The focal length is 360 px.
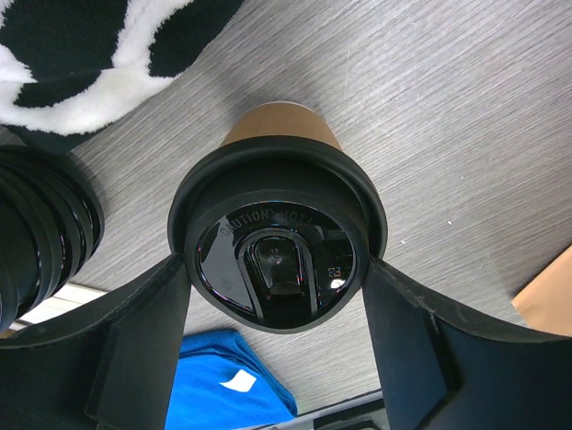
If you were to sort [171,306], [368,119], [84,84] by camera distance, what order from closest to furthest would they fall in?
[171,306]
[84,84]
[368,119]

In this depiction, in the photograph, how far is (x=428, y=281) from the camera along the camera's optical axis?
0.289 metres

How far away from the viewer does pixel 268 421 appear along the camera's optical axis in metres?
0.383

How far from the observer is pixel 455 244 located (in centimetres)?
26.7

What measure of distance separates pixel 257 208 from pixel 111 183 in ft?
0.505

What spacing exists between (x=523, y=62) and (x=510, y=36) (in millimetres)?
17

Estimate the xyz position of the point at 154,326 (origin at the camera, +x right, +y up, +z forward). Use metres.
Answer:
(-0.038, -0.032, 0.102)

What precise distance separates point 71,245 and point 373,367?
295mm

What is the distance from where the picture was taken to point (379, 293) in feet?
0.396

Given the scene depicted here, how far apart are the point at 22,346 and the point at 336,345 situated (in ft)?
1.040

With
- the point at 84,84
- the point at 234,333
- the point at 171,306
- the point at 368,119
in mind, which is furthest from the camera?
the point at 234,333

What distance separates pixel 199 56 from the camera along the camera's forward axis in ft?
0.626

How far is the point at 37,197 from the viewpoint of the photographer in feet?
0.610

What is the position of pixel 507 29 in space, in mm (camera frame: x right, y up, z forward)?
(113, 95, 184)

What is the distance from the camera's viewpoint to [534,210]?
0.249m

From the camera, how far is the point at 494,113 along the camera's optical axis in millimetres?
210

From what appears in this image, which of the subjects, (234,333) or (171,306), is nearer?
(171,306)

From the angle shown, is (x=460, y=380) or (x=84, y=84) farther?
(x=84, y=84)

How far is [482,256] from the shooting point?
0.898ft

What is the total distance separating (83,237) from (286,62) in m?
0.155

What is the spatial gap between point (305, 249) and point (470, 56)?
0.145m

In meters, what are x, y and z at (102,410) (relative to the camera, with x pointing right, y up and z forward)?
(-0.038, -0.040, 0.073)

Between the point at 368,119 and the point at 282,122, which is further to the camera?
the point at 368,119
